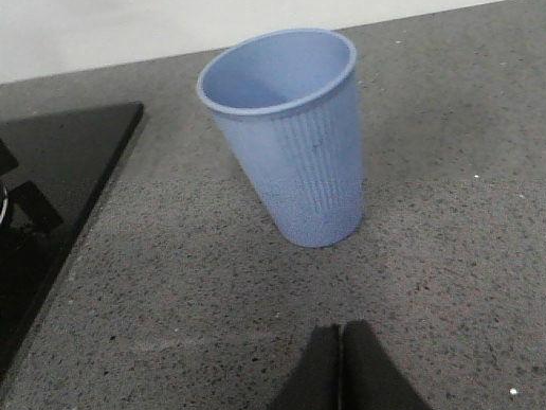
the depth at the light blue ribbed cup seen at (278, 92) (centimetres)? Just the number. 30.8
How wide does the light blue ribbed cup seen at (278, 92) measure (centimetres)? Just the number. 6.9
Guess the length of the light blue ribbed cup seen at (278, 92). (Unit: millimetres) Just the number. 118
